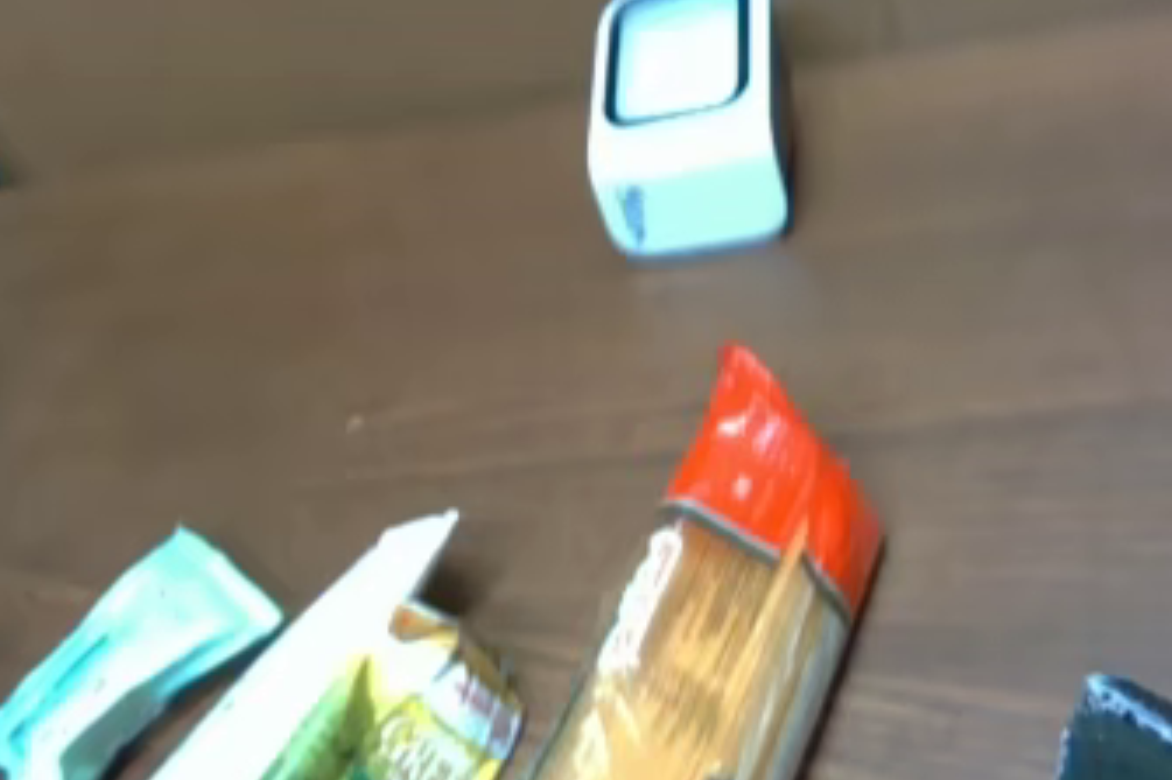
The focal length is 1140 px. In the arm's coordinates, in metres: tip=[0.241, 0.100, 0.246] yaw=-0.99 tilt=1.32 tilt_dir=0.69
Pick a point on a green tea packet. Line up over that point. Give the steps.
Green tea packet: at (183, 610)
Going straight down, the gripper lands: below the picture
Gap right in the picture ≈ -0.243 m
Gap up in the picture ≈ 0.233 m
Picture right, in the arm's axes = (cos(yaw), sin(yaw)) = (cos(-0.99), sin(-0.99)) = (0.549, -0.836)
Picture up, in the arm's axes = (-sin(yaw), cos(yaw)) = (0.836, 0.549)
Move = gap right × picture right + gap up × picture up = -0.243 × (0.549, -0.836) + 0.233 × (0.836, 0.549) = (0.061, 0.331) m
Target = tip + move = (0.241, 0.100) + (0.061, 0.331) = (0.302, 0.431) m
Length of the move = √(0.061² + 0.331²) = 0.337 m
Already lined up (within 0.02 m)? 0.337 ≥ 0.02, so no
